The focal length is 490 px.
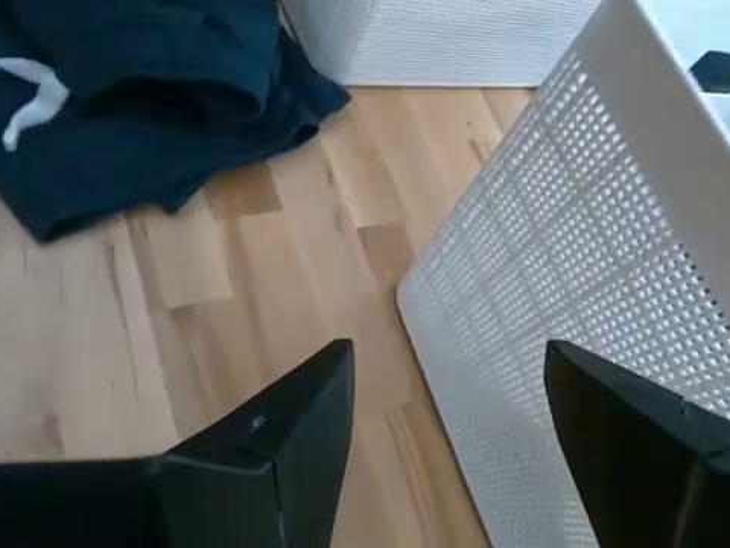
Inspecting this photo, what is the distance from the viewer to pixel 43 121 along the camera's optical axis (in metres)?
0.271

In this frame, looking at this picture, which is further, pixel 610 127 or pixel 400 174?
pixel 400 174

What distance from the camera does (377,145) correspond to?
380mm

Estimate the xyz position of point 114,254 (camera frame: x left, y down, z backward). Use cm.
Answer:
(13.1, -1.0, -27.3)

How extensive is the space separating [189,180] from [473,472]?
23.1 cm

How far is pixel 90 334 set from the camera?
25.2 centimetres

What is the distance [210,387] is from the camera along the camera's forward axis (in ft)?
0.852

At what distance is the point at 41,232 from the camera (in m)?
0.256

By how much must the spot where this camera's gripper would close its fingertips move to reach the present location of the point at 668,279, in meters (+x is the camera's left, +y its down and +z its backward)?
(-0.076, -0.017, -0.040)

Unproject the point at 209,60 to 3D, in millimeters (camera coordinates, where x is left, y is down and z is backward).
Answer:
(81, -112, -267)

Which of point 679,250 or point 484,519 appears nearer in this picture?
point 679,250

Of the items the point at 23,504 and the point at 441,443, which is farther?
the point at 441,443

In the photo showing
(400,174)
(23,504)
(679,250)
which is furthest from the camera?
(400,174)

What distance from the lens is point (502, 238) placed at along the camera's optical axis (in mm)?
212

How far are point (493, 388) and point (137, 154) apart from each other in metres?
0.229

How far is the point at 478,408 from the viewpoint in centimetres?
25.4

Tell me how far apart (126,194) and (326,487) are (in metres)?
0.239

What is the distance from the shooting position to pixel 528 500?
0.229 metres

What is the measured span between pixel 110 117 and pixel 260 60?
88 mm

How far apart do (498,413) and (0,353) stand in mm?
232

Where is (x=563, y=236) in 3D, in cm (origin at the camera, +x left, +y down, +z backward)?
(-7.6, -1.4, -18.1)

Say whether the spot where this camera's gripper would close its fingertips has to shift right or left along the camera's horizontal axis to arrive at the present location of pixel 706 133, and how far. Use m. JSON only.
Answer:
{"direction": "right", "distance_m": 0.073}

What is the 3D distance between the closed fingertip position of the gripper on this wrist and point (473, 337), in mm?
143

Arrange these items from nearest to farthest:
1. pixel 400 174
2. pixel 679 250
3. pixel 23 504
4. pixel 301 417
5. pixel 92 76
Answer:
pixel 23 504
pixel 301 417
pixel 679 250
pixel 92 76
pixel 400 174

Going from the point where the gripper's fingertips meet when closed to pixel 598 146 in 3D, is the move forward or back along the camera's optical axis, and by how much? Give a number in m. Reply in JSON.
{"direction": "forward", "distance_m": 0.051}

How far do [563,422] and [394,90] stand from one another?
37.3cm

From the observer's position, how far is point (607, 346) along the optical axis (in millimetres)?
174
